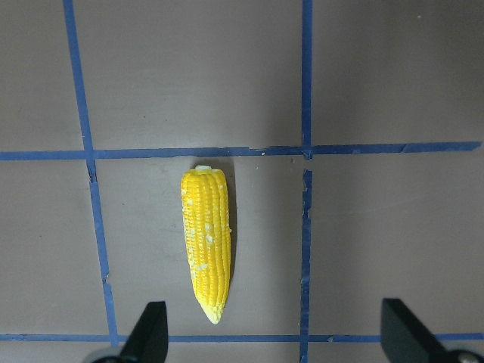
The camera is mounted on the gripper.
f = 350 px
Verify: TCP axis passes within 3.4 cm of the corn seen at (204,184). Answer yes or no. -> no
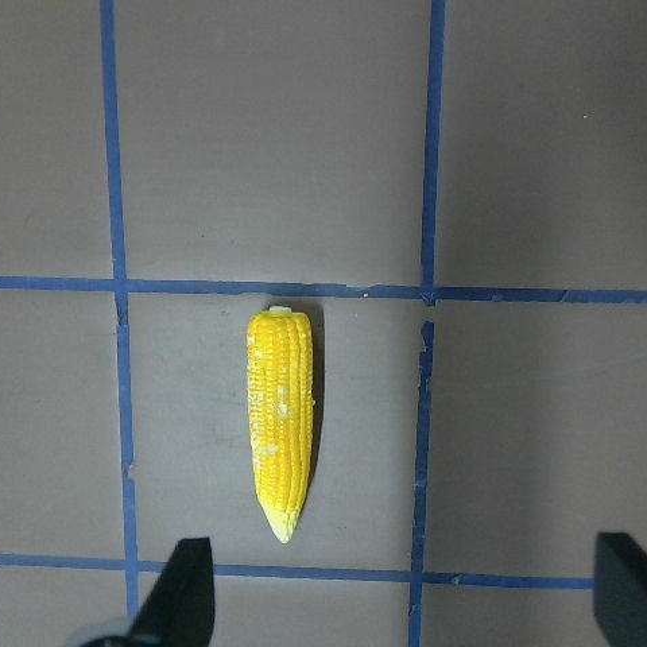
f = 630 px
Verify: TCP axis passes within 4 cm of the corn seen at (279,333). Answer yes or no. -> no
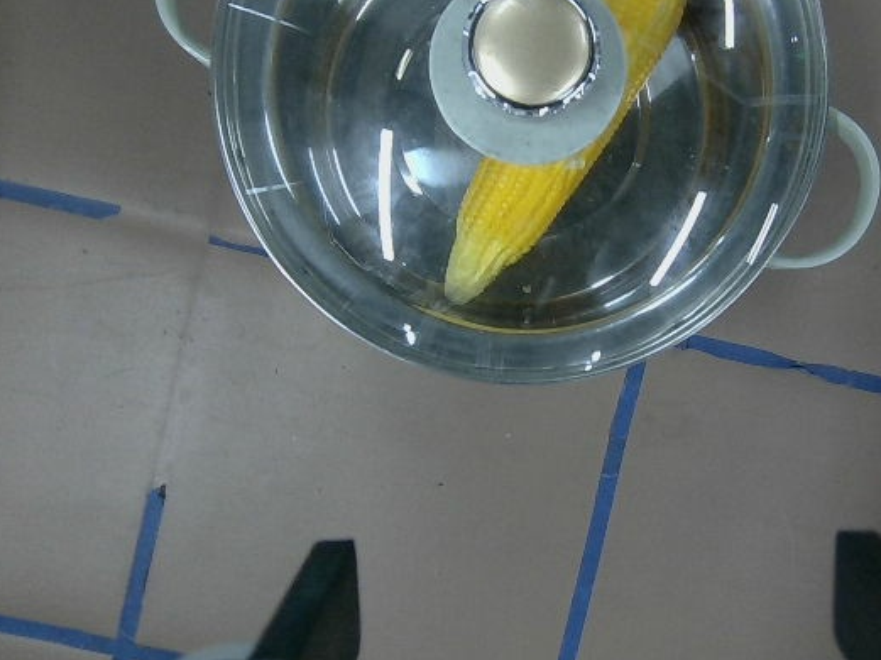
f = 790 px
Verify: TCP axis passes within 2.8 cm of the corn seen at (513,202). Answer yes or no. -> no
